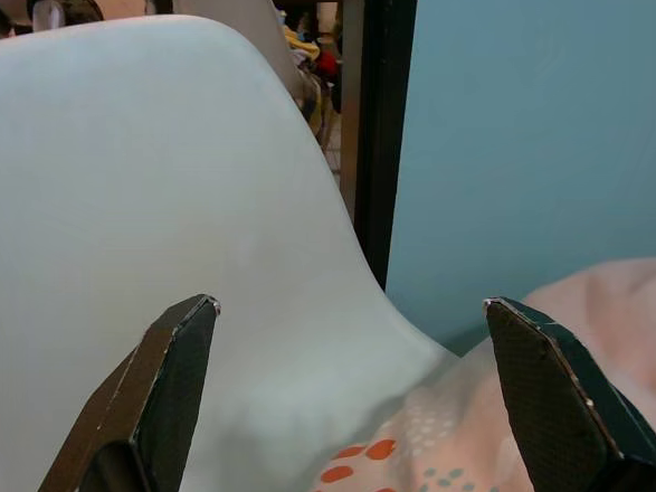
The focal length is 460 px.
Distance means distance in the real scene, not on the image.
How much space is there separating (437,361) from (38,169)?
0.410m

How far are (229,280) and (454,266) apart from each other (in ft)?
0.896

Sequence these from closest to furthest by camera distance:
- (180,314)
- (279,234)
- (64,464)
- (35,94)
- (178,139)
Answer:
(64,464), (180,314), (35,94), (178,139), (279,234)

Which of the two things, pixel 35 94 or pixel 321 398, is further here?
pixel 321 398

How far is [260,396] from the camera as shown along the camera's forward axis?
43.4cm

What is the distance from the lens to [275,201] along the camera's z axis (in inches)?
16.07

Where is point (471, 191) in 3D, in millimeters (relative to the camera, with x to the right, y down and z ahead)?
(150, -57, 482)

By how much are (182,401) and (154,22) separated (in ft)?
1.042

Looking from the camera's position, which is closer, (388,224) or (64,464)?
(64,464)

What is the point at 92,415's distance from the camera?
0.070m

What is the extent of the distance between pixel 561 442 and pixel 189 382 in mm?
68

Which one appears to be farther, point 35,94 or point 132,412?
point 35,94

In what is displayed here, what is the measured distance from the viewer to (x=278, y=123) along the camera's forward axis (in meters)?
0.394

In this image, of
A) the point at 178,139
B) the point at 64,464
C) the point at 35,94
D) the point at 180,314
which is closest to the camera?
the point at 64,464

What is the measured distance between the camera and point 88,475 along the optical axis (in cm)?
6.2

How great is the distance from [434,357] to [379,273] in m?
0.112

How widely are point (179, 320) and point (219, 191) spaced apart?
0.951 feet

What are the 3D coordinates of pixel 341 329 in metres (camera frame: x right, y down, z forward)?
(0.014, 0.090, 0.496)

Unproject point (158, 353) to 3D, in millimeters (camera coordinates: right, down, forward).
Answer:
(-30, 19, 80)

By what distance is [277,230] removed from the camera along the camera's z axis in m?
0.417

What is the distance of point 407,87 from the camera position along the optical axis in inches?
16.48

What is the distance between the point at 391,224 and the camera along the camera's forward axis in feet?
1.658

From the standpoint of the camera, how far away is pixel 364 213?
1.677 feet
